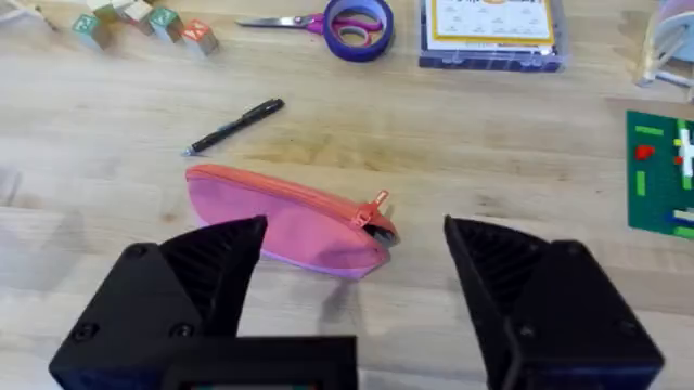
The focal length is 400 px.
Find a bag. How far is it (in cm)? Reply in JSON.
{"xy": [288, 221], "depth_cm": 40.1}
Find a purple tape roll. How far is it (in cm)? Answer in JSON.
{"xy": [358, 25], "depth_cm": 56.0}
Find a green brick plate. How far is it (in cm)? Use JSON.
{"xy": [659, 172], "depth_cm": 48.2}
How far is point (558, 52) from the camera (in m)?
0.511
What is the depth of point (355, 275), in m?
0.438
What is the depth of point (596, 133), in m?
0.507
